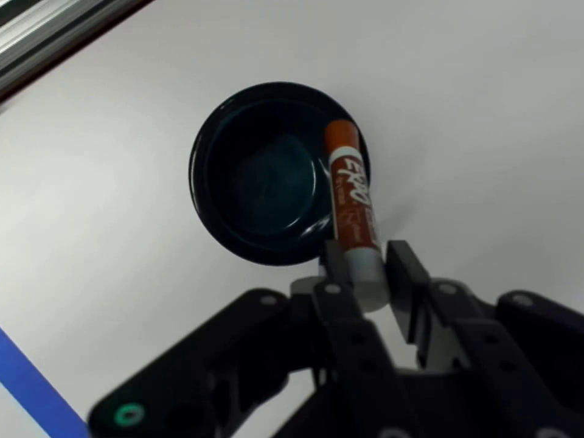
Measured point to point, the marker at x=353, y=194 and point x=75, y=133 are 9 inches apart.
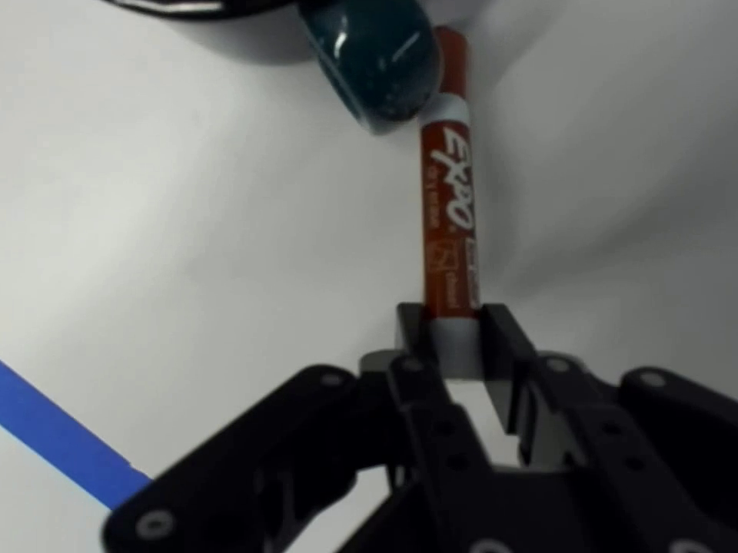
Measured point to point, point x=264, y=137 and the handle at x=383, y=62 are 4 inches apart.
